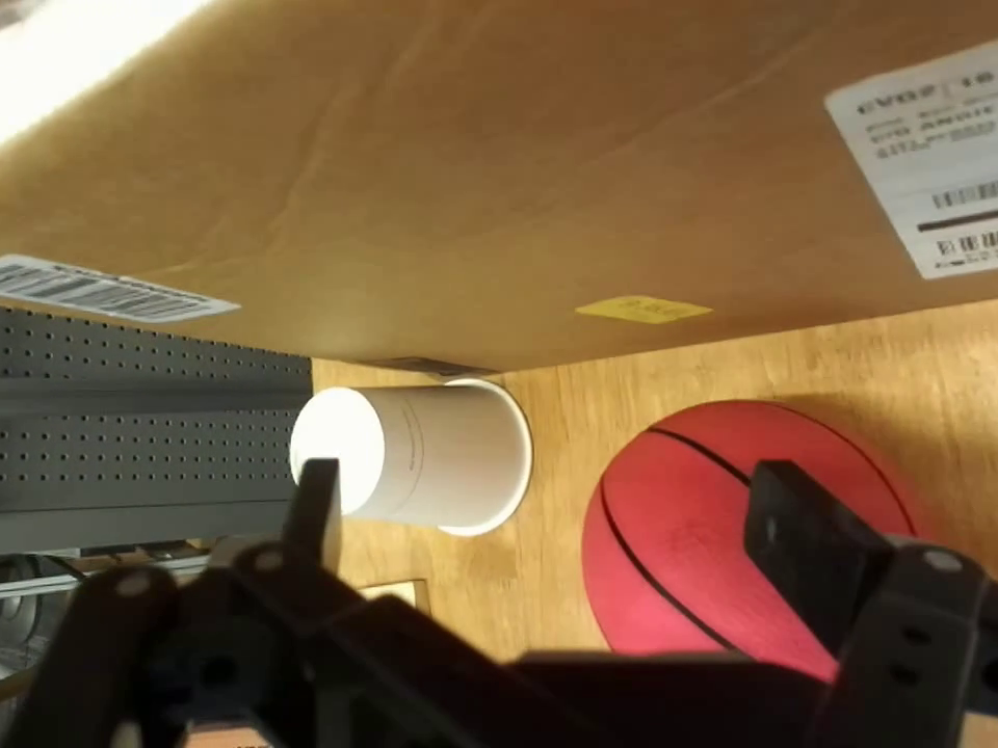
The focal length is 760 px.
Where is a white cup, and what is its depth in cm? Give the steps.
Location: (428, 445)
Endpoints: (411, 388), (411, 523)
Size in the image = 523 - 388 = 135 px
True size ~ 6.6 cm
Depth = focal length * true size / size in the image = 760 * 6.6 / 135 = 37.2 cm
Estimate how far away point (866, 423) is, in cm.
31.3
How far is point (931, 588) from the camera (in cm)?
10.8
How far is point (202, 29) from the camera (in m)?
0.103
